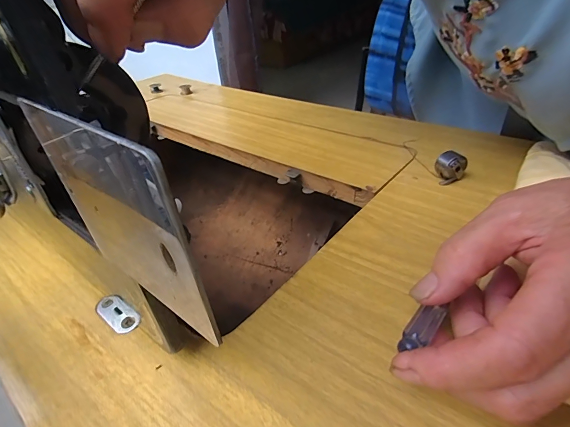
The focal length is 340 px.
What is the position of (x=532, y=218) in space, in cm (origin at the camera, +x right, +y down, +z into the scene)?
(10.4, 0.2, 14.4)

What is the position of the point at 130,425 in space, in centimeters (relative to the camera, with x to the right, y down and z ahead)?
(-6.7, 9.2, 14.8)

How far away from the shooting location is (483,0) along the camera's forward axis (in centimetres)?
20.6

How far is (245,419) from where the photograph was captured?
0.146 metres

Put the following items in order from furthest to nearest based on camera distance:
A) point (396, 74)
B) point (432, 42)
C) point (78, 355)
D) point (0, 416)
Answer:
point (396, 74) > point (0, 416) > point (432, 42) > point (78, 355)

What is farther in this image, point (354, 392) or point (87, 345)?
point (87, 345)

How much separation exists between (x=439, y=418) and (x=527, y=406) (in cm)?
3.8

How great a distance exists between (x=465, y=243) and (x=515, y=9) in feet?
0.490

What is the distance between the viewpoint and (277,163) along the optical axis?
0.347 m

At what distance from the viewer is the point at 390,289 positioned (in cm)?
20.0

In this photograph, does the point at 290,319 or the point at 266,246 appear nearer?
the point at 290,319

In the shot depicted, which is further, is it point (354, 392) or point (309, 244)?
point (309, 244)

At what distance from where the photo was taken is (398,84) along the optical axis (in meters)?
0.905

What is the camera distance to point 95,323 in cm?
19.6

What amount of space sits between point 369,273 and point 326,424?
93 mm

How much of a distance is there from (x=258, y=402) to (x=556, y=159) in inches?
10.63

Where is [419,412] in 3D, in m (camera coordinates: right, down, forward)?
(0.057, 0.084, 0.144)

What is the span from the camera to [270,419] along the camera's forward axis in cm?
14.5

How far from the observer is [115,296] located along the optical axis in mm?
213

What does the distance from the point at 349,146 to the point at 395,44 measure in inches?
25.76

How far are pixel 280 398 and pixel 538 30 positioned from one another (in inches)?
9.54

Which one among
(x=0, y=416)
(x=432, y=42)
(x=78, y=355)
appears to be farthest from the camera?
(x=0, y=416)

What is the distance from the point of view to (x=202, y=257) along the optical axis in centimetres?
51.9
